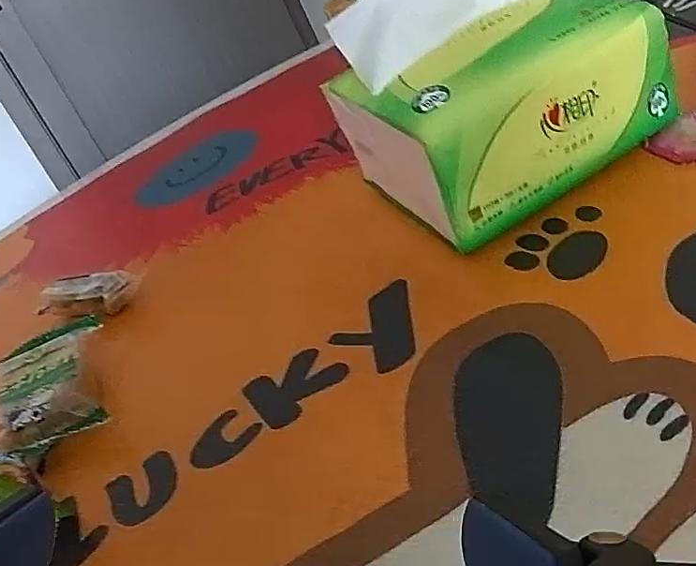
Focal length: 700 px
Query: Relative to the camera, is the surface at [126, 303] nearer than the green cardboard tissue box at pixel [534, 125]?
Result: no
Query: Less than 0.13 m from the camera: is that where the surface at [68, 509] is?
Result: no
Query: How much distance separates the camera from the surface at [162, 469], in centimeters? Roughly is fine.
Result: About 24 cm from the camera.
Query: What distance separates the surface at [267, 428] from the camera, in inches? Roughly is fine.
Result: The camera is 9 in from the surface at [267, 428].
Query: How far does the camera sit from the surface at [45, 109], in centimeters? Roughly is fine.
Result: 174 cm or so.
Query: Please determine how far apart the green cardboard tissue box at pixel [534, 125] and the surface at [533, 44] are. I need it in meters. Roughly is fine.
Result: Looks like 0.03 m.
